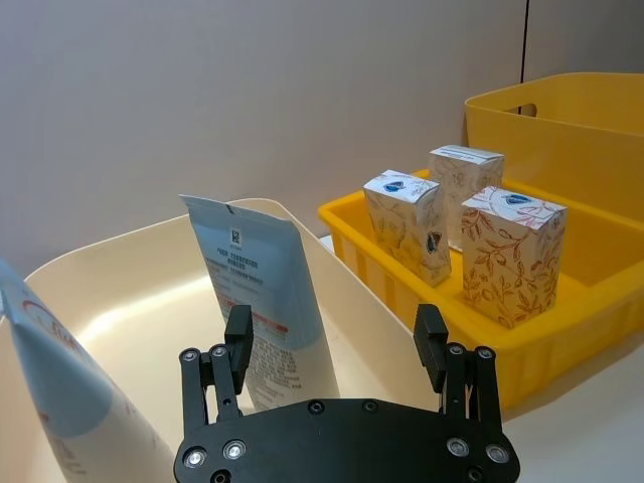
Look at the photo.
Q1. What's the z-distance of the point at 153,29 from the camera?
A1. 0.342 meters

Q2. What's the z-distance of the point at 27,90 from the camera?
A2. 0.324 meters

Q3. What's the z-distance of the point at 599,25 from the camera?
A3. 0.552 meters

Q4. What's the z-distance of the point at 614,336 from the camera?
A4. 0.278 meters

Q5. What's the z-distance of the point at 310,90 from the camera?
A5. 0.420 meters

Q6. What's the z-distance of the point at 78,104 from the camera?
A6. 0.342 meters

